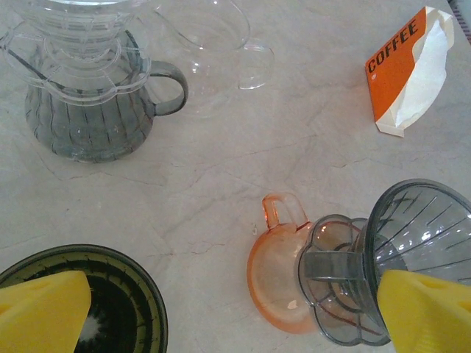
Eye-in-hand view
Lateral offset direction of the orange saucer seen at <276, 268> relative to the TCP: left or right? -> right
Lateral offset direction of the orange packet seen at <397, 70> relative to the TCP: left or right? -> right
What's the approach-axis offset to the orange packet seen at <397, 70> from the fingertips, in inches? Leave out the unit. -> 13.9
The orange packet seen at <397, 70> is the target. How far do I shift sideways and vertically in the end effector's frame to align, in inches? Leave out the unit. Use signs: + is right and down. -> 9.1, -1.3
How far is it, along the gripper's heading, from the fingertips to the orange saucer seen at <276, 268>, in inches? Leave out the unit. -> 6.1
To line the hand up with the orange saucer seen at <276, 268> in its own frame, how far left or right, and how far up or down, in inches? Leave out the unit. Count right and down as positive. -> 1.8, 5.5
